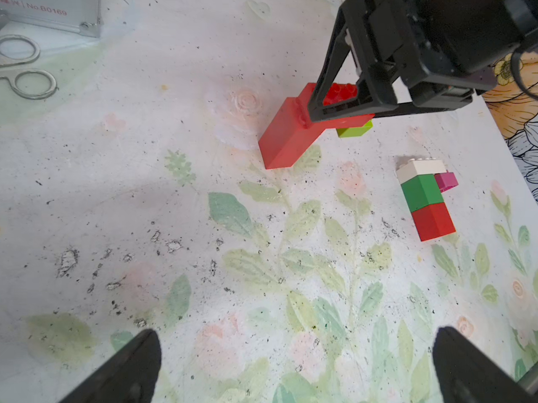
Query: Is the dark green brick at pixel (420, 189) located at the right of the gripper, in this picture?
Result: Yes
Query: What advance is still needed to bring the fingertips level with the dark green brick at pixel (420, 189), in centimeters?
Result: 27 cm along the approach axis.
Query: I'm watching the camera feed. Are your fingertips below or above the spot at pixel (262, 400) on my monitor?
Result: The fingertips appear above the spot at pixel (262, 400) in the image.
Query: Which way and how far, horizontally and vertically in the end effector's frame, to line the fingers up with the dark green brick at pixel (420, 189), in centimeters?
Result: Move the gripper 16 cm right and 8 cm down.
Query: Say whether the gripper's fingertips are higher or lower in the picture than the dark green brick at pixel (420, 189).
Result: In the picture, the gripper's fingertips appear lower than the dark green brick at pixel (420, 189).
